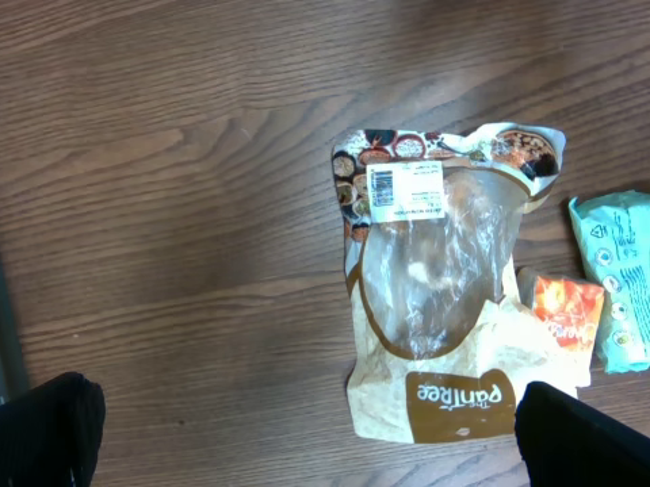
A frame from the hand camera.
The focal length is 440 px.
The point at (649, 122) sits 32 cm from the camera.
The camera sees the point at (447, 447) at a depth of 34 cm.
The point at (400, 104) appears at a camera distance of 32 cm.
With the point at (15, 449) set to zero depth, the point at (305, 342) sits at 26 cm.
